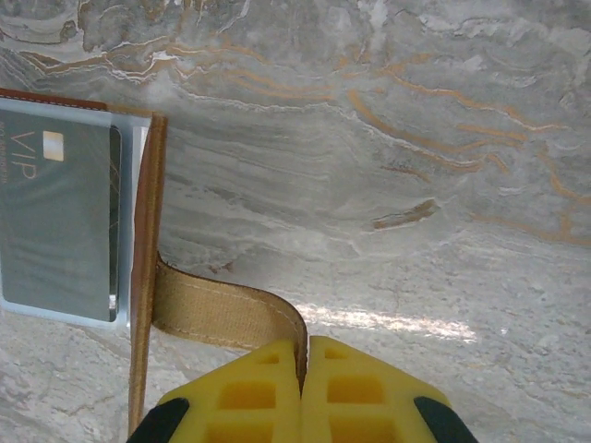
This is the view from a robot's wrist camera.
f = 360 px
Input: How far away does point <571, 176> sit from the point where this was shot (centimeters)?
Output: 11.9 centimeters
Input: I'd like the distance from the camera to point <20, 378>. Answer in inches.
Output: 8.2 inches
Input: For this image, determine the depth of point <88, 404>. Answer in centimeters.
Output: 20.1 centimeters
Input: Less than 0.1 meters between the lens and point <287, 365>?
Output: yes
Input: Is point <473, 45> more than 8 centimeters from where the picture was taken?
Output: yes
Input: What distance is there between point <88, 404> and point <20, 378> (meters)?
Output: 0.047 meters
